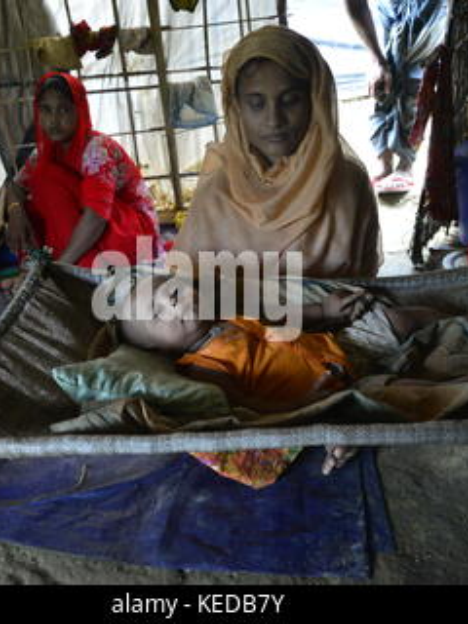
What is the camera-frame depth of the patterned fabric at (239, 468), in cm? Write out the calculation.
Edge pixels: (190, 454), (302, 449)
Actual size across the line of sight ≈ 32.1 cm
Size in pixels = √((302 − 190)² + (454 − 449)²) = 112 px
Focal length ≈ 700 px
Depth = focal length × actual size ÷ size in pixels = 700 × 32.1 ÷ 112 = 200.6 cm
